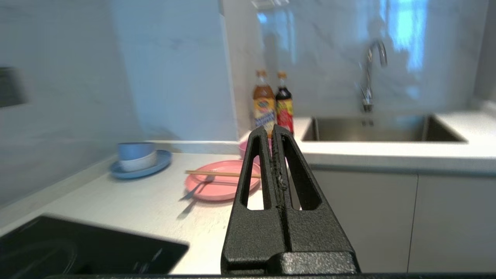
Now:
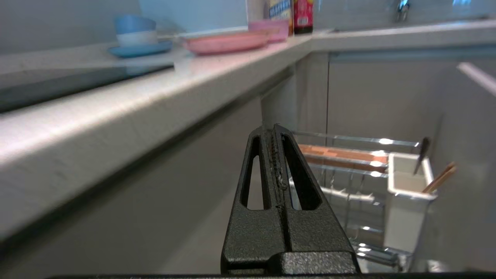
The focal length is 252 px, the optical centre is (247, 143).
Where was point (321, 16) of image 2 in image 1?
[299, 104]
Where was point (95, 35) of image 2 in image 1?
[98, 153]
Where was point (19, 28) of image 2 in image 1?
[33, 168]
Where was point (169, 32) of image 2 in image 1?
[165, 139]
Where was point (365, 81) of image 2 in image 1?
[342, 187]
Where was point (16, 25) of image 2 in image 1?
[32, 166]
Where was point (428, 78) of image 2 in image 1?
[394, 189]
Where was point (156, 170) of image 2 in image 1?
out of view
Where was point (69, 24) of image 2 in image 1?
[76, 151]
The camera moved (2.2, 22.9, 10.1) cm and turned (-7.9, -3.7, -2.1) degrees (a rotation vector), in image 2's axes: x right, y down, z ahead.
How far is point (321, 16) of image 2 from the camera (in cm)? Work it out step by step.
In image 1: (299, 104)
Lens distortion: small
Without the rotation = (299, 104) rotated by (7.9, 3.7, 2.1) degrees = (320, 69)
Disparity in y = 69 − 16 = 53 px
Pixels from centre = 69 − 143 = -74 px
Depth = (focal length × move down − pixels from centre × move ahead) ÷ disparity = (252 × 22.9 − (-74) × 10.1) ÷ 53 = (5770.8 − (-747.4)) ÷ 53 = 6518.2 ÷ 53 = 123.0 cm
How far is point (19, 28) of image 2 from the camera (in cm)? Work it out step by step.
In image 1: (33, 168)
Lens distortion: small
Without the rotation = (33, 168) rotated by (7.9, 3.7, 2.1) degrees = (60, 126)
Disparity in y = 126 − 28 = 98 px
Pixels from centre = 126 − 143 = -17 px
Depth = (focal length × move down − pixels from centre × move ahead) ÷ disparity = (252 × 22.9 − (-17) × 10.1) ÷ 98 = (5770.8 − (-171.7)) ÷ 98 = 5942.5 ÷ 98 = 60.6 cm
